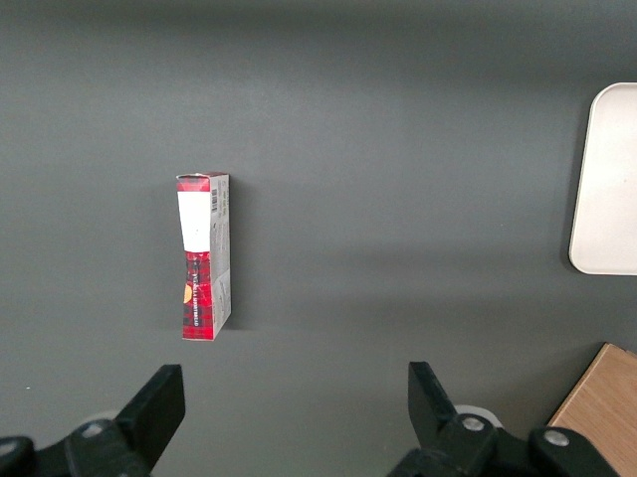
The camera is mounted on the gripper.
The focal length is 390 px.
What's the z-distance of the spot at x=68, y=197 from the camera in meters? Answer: 0.524 meters
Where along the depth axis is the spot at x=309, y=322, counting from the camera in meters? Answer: 0.565 meters
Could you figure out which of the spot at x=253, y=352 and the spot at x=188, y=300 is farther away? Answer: the spot at x=253, y=352
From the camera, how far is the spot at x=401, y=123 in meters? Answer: 0.515 meters
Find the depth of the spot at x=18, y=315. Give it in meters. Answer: 0.554 meters
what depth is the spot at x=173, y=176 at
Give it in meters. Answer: 0.527 meters
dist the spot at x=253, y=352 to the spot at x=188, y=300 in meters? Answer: 0.149 meters
